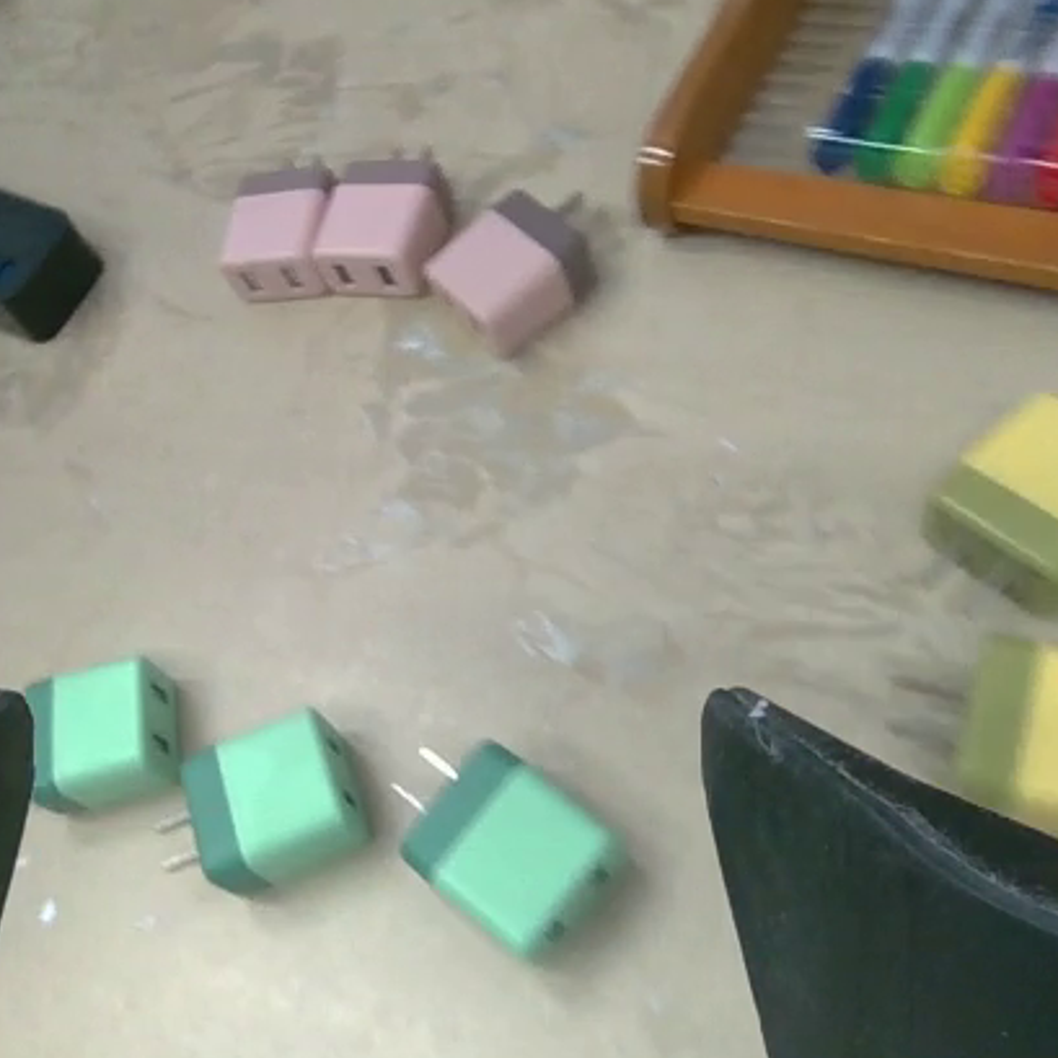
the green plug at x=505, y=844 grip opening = 49 mm
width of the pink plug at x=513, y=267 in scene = 45 mm
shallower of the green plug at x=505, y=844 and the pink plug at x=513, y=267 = The green plug
